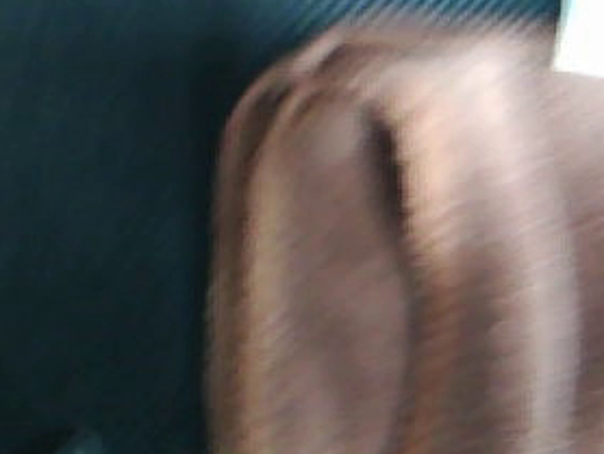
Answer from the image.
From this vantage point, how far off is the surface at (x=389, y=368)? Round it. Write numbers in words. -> Six inches.
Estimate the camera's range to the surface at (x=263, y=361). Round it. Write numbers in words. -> Six inches.
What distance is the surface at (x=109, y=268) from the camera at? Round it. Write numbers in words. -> Six inches.
